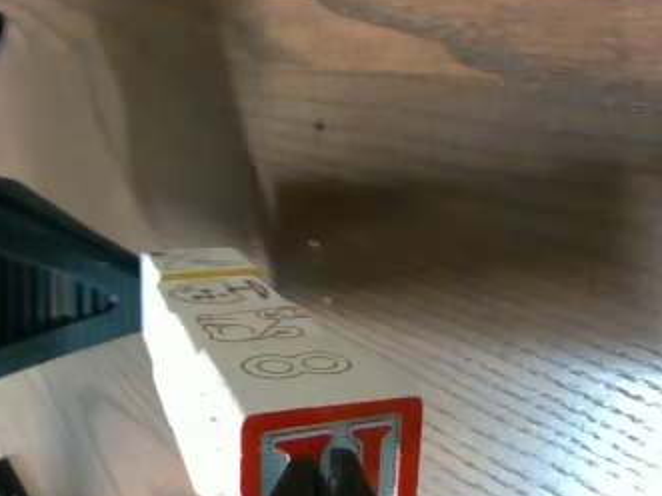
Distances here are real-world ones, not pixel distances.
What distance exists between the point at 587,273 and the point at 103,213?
26.2cm

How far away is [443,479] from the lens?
6.67 inches

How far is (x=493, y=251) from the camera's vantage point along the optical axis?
0.150m

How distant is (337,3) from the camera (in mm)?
179

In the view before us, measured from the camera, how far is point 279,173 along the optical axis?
0.686 feet

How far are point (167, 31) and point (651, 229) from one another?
20.0 cm

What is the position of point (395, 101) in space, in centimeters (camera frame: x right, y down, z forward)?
(1.6, -3.7, 16.7)

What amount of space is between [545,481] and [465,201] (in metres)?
0.066

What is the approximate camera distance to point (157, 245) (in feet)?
0.942

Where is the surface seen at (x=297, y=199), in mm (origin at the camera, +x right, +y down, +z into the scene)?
(-11, -15, 203)

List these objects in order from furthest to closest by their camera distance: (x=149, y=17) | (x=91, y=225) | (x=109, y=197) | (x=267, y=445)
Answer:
(x=91, y=225) → (x=109, y=197) → (x=149, y=17) → (x=267, y=445)

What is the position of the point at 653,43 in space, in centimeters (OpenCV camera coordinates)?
(5.7, -3.7, 11.8)

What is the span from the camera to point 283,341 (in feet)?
0.418

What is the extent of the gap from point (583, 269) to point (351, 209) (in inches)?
2.77

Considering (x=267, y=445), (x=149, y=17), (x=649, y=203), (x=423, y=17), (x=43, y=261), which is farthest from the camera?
(x=149, y=17)

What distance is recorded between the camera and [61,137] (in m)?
0.365

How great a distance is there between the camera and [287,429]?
0.096 meters

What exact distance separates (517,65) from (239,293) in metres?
0.084

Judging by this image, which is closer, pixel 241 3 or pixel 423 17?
pixel 423 17

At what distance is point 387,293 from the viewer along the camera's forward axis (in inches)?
7.01

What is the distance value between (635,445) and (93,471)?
0.360m

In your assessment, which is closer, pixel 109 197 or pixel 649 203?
pixel 649 203

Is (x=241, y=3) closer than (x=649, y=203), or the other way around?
(x=649, y=203)
